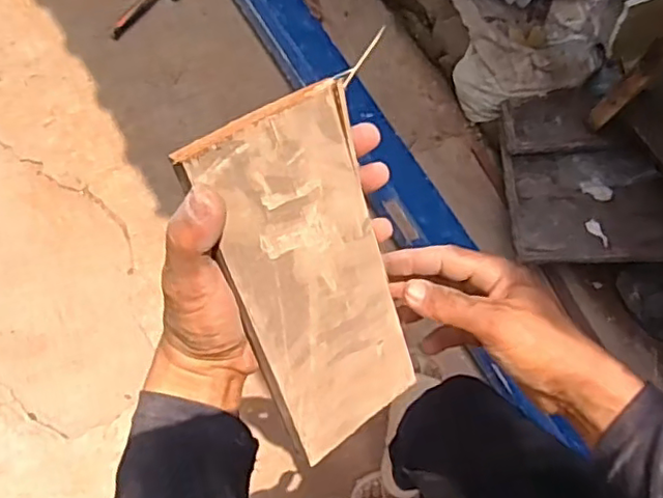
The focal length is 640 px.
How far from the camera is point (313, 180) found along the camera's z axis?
1.183 feet

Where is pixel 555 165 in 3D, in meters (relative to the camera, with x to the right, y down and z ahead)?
(0.494, -0.184, 1.410)

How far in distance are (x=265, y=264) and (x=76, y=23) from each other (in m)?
1.559

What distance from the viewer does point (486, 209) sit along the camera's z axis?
1.472 meters

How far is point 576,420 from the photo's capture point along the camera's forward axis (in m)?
0.416

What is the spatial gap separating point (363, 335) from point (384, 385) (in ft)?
0.173

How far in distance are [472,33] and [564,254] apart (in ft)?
1.817

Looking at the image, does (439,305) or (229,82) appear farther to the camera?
(229,82)

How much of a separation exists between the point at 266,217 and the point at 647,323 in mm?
1297

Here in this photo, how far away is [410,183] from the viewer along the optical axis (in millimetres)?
1467

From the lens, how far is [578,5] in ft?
4.870

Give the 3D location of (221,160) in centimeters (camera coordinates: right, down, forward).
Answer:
(-5.5, -4.4, 31.8)

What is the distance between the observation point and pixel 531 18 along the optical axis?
4.838ft

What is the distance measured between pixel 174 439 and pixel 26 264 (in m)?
1.255

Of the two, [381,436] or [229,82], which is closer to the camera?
[381,436]

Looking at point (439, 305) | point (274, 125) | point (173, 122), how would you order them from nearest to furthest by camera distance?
point (274, 125) < point (439, 305) < point (173, 122)

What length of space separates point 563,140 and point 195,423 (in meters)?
1.250

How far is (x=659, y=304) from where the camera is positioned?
138.8cm

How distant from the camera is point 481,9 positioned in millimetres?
1492

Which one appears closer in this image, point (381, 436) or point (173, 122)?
point (381, 436)

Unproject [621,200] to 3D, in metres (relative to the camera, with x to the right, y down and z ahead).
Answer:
(0.623, -0.104, 1.378)

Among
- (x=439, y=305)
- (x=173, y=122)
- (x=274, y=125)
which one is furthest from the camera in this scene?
(x=173, y=122)

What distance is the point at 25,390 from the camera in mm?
1386
